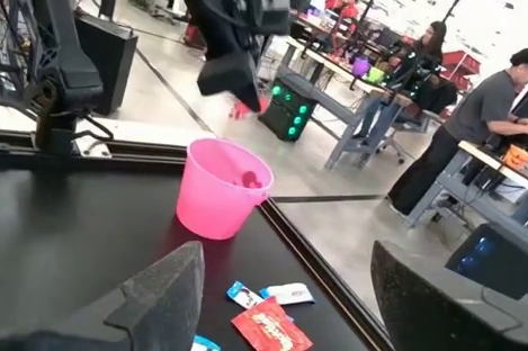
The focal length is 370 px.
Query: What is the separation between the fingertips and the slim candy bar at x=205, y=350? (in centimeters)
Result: about 34.8 centimeters
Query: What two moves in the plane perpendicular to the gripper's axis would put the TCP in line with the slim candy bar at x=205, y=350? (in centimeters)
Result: left by 6.3 centimeters, down by 25.1 centimeters
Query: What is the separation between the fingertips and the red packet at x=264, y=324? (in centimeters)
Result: about 39.5 centimeters
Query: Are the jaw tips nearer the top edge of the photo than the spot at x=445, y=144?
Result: no
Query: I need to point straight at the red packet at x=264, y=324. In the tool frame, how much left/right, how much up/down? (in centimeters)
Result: right by 0.5 centimeters, down by 26.5 centimeters
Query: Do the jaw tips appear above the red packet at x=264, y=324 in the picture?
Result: yes
